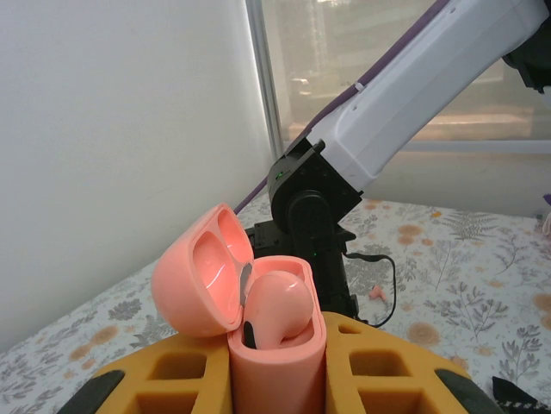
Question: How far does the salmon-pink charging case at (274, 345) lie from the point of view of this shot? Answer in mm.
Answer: 73 millimeters

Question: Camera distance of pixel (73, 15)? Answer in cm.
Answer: 60.2 centimeters

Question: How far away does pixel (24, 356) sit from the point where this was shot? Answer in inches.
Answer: 21.1 inches

